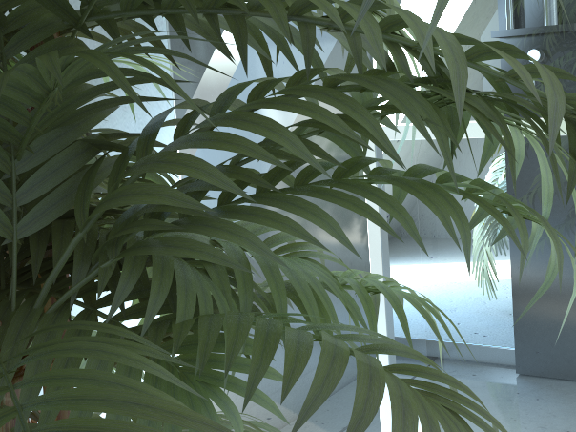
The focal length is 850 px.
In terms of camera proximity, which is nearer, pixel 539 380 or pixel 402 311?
pixel 402 311

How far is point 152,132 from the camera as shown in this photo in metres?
0.53

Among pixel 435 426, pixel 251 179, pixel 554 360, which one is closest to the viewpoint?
pixel 435 426

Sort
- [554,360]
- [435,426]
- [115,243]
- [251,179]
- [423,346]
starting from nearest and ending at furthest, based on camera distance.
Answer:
1. [435,426]
2. [251,179]
3. [115,243]
4. [554,360]
5. [423,346]

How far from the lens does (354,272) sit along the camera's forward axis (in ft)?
2.25

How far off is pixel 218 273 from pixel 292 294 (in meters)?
0.07

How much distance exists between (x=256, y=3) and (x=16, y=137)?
6.6 inches

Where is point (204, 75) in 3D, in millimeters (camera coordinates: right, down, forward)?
(-195, -328, 1982)

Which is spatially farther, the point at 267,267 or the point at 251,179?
the point at 267,267

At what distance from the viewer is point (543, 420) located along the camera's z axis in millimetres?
1645

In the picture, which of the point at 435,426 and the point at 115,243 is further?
the point at 115,243

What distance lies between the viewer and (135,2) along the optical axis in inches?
21.9

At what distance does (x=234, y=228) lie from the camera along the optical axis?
498mm

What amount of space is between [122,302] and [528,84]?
0.29m

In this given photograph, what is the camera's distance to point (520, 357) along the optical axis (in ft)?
5.41

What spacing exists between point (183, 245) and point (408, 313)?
133cm

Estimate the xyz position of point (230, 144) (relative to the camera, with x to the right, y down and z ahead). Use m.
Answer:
(-0.03, -0.04, 0.47)

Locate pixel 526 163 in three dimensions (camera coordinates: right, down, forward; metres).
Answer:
(0.45, -0.10, 1.58)

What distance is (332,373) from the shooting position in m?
0.43

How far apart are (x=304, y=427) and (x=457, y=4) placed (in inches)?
40.0

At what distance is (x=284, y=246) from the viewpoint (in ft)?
2.10

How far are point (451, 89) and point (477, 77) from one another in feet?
3.68

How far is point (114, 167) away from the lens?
54cm
